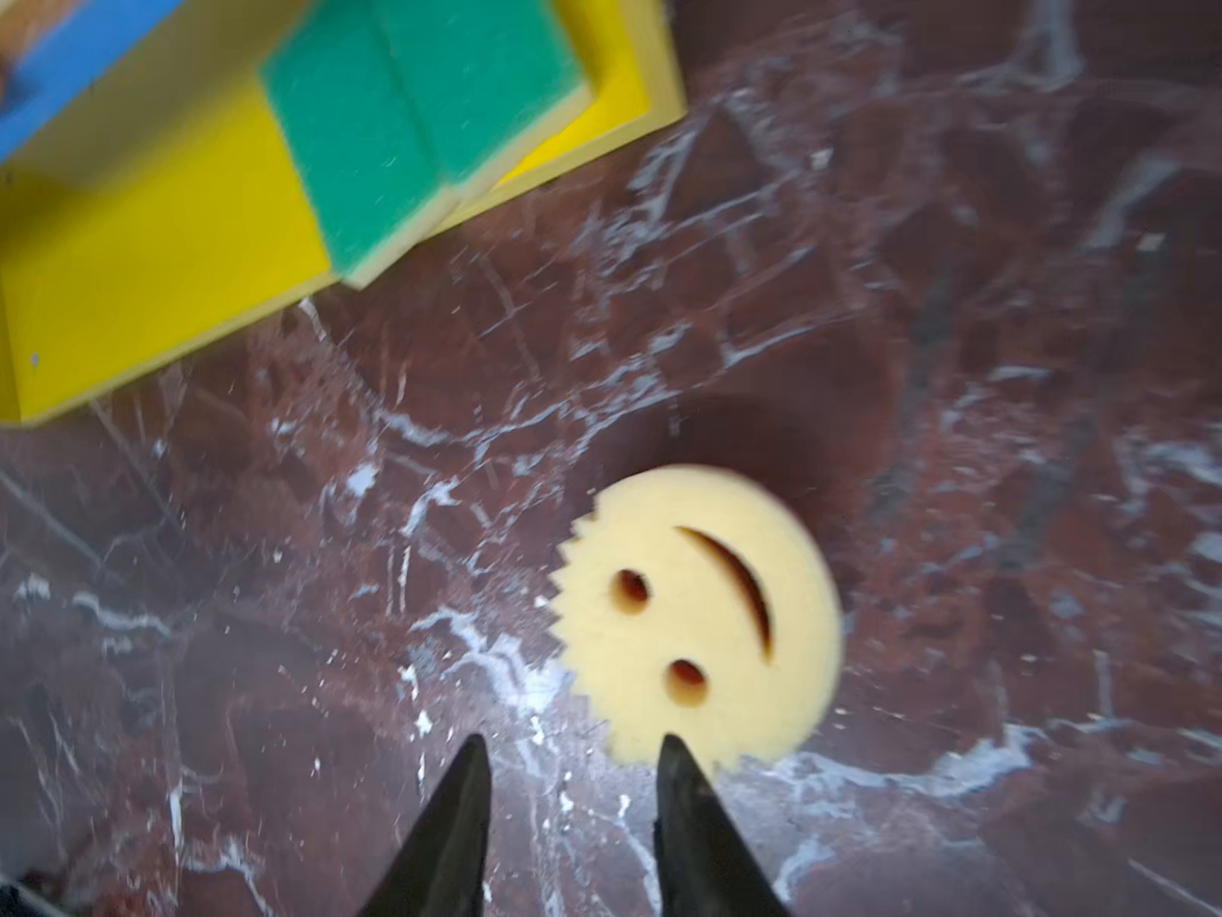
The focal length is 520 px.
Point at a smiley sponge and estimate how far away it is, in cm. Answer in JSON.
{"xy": [694, 606], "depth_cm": 18.0}
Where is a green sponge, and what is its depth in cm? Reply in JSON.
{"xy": [490, 71], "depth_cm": 20.9}
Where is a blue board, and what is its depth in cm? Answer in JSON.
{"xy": [88, 43], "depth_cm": 13.1}
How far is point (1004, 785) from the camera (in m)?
0.178
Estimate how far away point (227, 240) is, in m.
0.299
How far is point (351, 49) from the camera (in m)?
0.234
